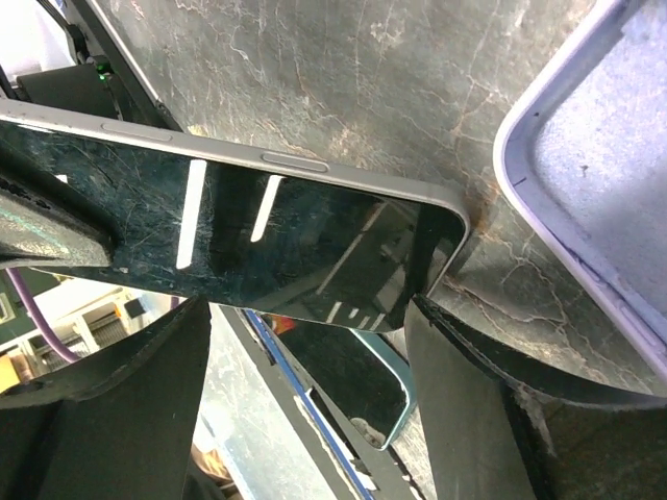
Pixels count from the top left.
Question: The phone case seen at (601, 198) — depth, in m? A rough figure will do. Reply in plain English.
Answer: Roughly 0.10 m.

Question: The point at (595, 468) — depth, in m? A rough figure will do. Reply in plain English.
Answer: Roughly 0.06 m.

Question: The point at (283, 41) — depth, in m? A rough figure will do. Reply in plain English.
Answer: Roughly 0.16 m.

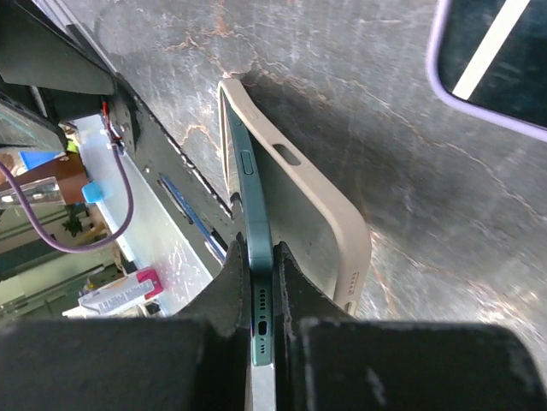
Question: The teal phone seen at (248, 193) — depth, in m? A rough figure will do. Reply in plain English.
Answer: Roughly 0.13 m.

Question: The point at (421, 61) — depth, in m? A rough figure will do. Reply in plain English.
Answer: Roughly 0.13 m.

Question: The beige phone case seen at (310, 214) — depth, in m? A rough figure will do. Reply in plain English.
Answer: Roughly 0.13 m.

